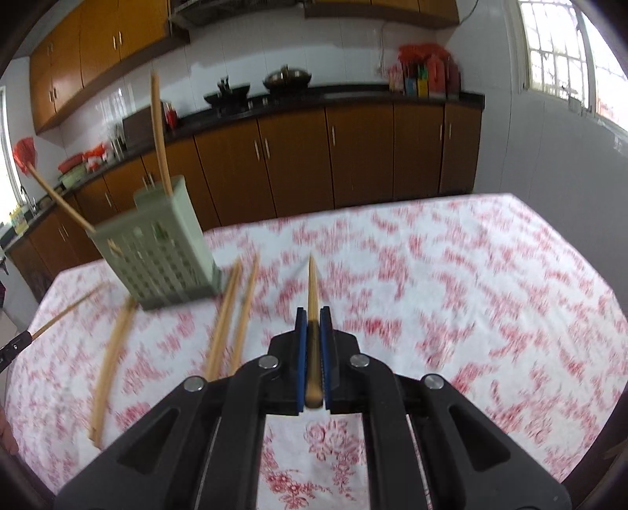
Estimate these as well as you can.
the point at (x=321, y=144) depth estimate	128.2 centimeters
the point at (x=320, y=99) distance to camera	115.3 centimeters
the point at (x=124, y=245) depth value	20.9 centimeters
